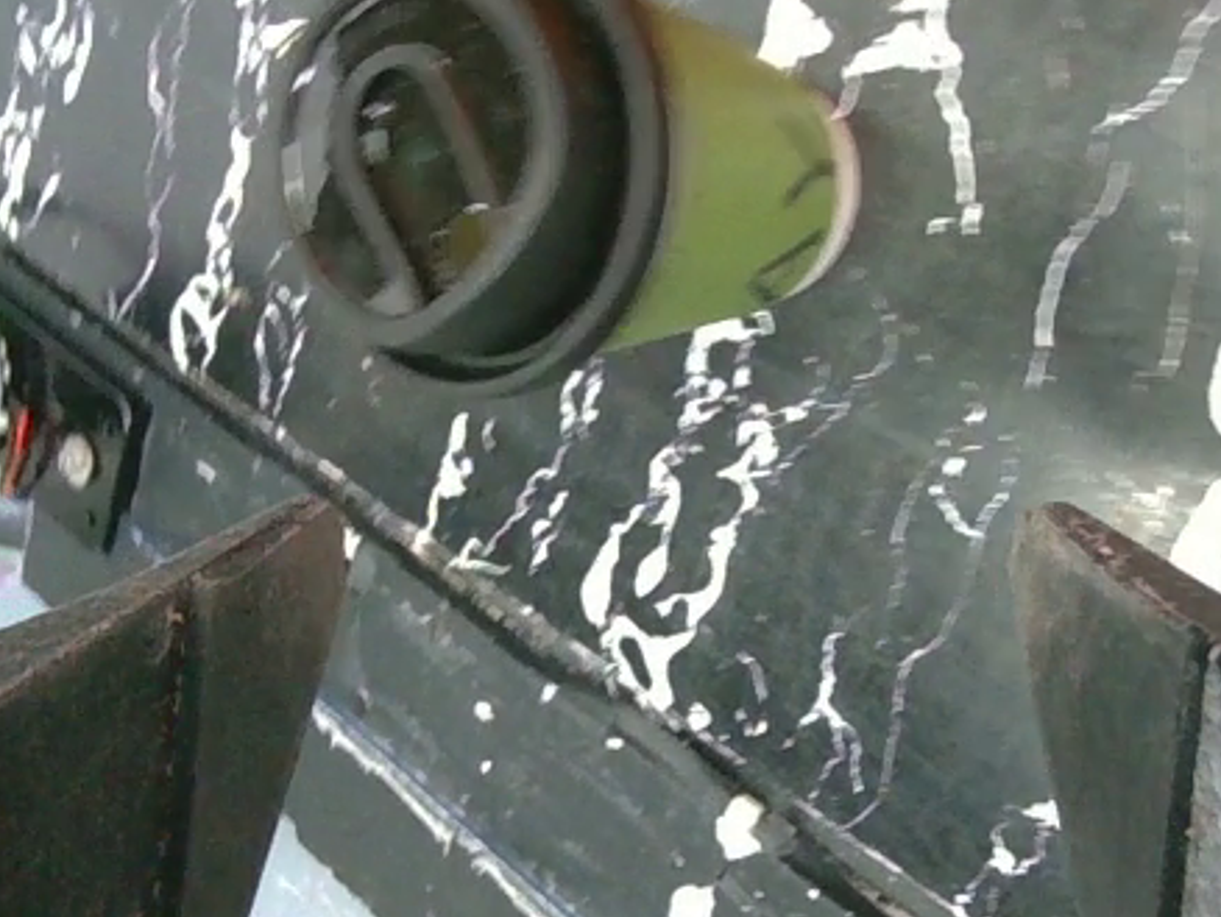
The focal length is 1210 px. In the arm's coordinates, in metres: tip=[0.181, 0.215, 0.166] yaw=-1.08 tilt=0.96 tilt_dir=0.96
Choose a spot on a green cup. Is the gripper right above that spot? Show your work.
Green cup: pixel (570, 182)
Going straight down, the gripper lands at: (1048, 425)
Offset right in the picture ≈ -0.043 m
Offset up in the picture ≈ 0.047 m
Picture right, in the arm's axes = (cos(yaw), sin(yaw)) = (cos(-1.08), sin(-1.08)) = (0.471, -0.882)
Picture up, in the arm's axes = (-sin(yaw), cos(yaw)) = (0.882, 0.471)
Move = offset right · picture right + offset up · picture up = -0.043 · (0.471, -0.882) + 0.047 · (0.882, 0.471) = (0.021, 0.060) m
Goal = tip + move = (0.181, 0.215) + (0.021, 0.060) = (0.202, 0.275) m
Distance to move = √(0.021² + 0.060²) = 0.064 m
Lined up (within 0.02 m)? 0.064 ≥ 0.02, so no
